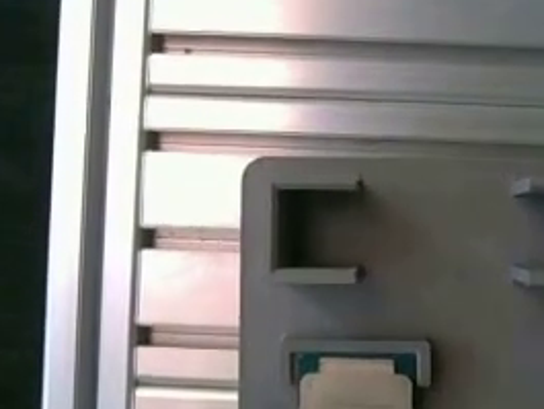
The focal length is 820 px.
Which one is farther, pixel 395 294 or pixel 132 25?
pixel 132 25

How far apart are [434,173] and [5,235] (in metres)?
1.038

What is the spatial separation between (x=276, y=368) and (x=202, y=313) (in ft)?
0.127

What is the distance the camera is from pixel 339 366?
0.311 meters

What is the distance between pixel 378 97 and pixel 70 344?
6.35 inches

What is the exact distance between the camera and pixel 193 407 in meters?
0.340

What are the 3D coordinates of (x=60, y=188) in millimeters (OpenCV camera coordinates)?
(-85, -7, 348)

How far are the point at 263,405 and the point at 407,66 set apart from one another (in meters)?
0.149

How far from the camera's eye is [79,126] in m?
0.347

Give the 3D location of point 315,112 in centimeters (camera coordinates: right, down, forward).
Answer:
(1.8, -3.8, 33.5)

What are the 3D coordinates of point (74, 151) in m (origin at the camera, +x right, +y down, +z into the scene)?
(-0.080, -0.022, 0.347)

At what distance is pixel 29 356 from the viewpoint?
1239mm

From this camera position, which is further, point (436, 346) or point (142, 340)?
point (142, 340)

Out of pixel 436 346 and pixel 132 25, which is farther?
pixel 132 25

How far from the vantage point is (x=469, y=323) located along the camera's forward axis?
0.318 m

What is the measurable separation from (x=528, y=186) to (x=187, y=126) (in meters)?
0.142

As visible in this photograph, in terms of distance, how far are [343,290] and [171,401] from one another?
8.5 cm

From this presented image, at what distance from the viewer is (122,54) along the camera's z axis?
34.5 cm

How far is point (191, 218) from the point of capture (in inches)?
13.44

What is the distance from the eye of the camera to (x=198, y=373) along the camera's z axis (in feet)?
1.115

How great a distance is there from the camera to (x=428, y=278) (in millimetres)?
321
